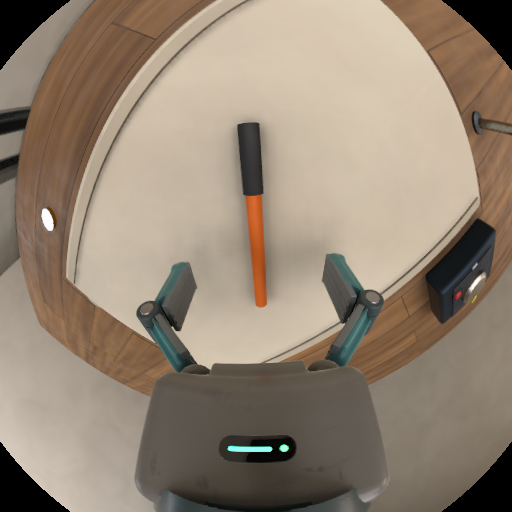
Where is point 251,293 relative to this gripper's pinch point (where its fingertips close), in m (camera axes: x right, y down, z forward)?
(-0.006, 0.027, 0.054)

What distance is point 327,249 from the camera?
163 mm

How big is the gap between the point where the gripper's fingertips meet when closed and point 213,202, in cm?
6.3

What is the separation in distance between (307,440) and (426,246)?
9.24 inches

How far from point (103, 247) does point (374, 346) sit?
489 millimetres

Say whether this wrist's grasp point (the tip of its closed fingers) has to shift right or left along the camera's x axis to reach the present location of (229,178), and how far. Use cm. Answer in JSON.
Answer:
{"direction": "left", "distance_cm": 2.1}

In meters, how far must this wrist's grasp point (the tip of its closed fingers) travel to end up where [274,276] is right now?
0.046

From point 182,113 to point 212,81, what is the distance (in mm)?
32

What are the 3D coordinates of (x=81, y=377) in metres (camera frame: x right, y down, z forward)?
(-1.486, 1.035, 0.884)

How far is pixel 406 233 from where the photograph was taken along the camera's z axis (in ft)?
0.500

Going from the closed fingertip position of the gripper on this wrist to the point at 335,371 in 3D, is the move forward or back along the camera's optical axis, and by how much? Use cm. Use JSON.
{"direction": "back", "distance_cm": 8.8}

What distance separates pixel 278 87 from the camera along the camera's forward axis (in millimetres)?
94

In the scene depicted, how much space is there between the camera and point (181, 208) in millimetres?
142

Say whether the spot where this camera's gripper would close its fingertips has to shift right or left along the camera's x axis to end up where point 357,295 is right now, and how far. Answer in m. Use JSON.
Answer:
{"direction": "right", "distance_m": 0.056}

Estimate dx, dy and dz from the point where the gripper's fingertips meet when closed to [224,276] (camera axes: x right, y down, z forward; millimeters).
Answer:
(-31, 8, 43)

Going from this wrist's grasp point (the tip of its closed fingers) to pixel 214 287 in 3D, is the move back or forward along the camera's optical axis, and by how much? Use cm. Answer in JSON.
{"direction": "forward", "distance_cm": 5.0}

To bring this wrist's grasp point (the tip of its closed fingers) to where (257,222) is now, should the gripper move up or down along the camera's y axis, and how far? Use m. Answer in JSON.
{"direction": "up", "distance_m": 0.035}

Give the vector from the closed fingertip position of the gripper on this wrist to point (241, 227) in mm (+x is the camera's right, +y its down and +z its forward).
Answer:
(-13, -34, 16)

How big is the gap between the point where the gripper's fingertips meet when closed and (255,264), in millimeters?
22

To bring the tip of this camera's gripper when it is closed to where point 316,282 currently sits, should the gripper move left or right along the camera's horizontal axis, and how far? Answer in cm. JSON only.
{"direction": "right", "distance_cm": 5.9}
